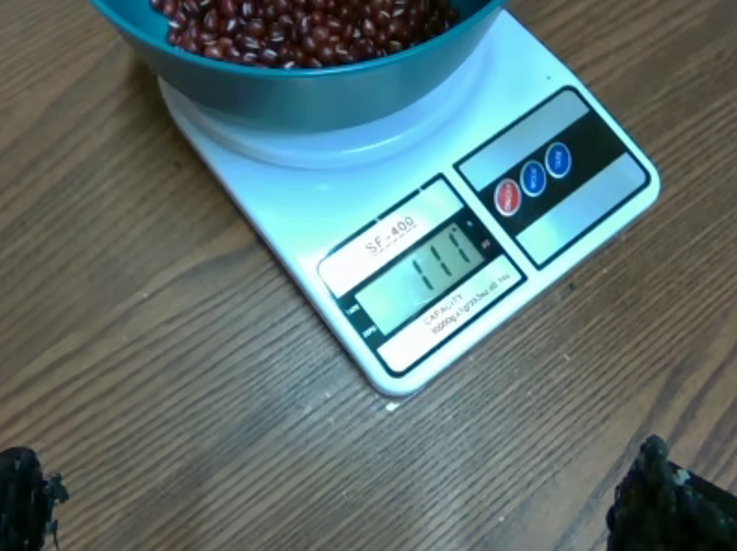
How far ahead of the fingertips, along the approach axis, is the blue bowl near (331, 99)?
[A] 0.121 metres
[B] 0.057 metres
[A] 0.121 metres
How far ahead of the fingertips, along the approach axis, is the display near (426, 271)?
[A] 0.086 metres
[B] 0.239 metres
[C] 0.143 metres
[C] 0.143 metres
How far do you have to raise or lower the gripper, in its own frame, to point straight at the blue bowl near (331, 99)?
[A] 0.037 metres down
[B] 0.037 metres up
[B] 0.037 metres up
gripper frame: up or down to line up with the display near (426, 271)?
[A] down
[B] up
[A] down
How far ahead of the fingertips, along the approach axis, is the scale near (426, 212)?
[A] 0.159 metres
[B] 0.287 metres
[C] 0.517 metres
[A] 0.159 metres
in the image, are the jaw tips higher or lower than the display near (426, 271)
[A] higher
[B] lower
[B] lower
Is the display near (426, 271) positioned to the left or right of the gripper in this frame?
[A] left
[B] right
[B] right
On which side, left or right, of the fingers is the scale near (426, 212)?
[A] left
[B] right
[B] right
